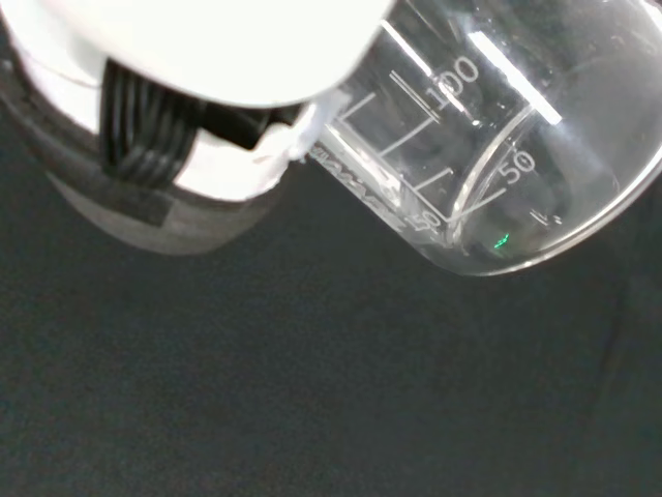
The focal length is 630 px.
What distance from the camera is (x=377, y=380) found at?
0.882 ft

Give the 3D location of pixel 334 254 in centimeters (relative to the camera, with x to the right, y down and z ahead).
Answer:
(0.0, 0.2, 26.6)

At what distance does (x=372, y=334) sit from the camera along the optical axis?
27.0 cm

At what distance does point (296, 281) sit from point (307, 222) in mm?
25

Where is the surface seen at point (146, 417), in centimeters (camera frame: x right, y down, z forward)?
(-6.8, 6.1, 23.2)

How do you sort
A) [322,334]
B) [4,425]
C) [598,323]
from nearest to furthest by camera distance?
[4,425]
[322,334]
[598,323]

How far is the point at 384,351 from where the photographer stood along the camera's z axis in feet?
0.889

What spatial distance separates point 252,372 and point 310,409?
29mm

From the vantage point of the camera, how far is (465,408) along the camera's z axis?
28.4 cm

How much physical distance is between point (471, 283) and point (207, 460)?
138 mm

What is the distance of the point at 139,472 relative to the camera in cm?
22.9

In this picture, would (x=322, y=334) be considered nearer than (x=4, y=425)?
No

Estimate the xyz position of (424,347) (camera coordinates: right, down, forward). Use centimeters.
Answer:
(4.0, 4.3, 27.9)

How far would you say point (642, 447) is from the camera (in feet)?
1.059

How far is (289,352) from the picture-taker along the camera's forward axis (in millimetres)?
255

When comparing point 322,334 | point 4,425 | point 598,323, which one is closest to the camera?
point 4,425

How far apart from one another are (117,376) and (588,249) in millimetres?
228

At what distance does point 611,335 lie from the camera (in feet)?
1.051

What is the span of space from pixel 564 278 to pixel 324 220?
12.8 centimetres

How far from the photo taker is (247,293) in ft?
0.820

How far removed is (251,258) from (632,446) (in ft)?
0.712

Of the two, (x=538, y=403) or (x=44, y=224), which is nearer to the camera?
(x=44, y=224)

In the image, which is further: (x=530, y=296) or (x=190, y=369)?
(x=530, y=296)
